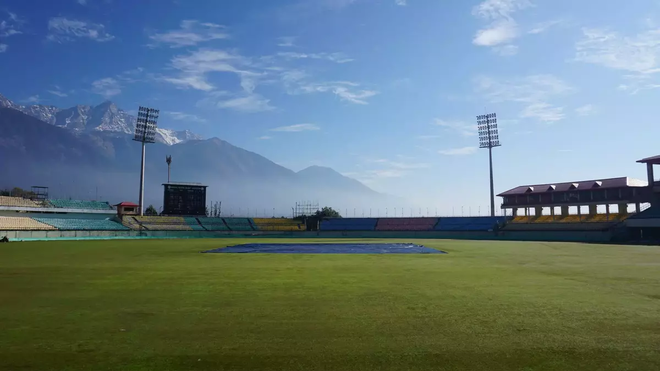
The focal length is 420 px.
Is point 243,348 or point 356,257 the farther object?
point 356,257

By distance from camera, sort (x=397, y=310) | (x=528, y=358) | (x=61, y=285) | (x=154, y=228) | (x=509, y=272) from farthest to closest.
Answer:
(x=154, y=228) > (x=509, y=272) > (x=61, y=285) > (x=397, y=310) > (x=528, y=358)

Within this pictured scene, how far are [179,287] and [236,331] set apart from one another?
627 cm

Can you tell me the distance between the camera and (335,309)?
1006 cm

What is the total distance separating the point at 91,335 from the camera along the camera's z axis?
770 centimetres

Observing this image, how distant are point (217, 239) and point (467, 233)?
3806 cm

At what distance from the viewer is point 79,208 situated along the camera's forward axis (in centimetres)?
6888

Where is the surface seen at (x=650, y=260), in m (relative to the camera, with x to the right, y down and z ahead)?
(17.66, 4.15, 23.16)

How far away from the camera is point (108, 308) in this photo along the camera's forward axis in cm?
1016

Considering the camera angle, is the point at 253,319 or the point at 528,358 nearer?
the point at 528,358

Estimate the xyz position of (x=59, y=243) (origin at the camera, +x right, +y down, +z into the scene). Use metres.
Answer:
(-28.48, 6.07, 44.25)

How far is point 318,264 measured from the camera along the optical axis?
22.2 meters

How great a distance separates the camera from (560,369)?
19.6ft

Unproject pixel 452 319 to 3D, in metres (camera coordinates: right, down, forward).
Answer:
(2.63, 2.87, 9.03)

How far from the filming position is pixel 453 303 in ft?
35.7

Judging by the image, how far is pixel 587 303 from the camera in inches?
426

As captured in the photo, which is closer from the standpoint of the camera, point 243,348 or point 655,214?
point 243,348

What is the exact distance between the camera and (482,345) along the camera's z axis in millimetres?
7082

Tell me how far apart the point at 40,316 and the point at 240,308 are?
427cm

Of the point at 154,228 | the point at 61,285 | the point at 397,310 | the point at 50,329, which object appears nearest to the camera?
the point at 50,329

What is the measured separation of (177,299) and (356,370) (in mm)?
7001

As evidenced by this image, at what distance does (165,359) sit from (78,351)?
1.58 meters

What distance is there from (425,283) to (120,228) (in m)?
64.2
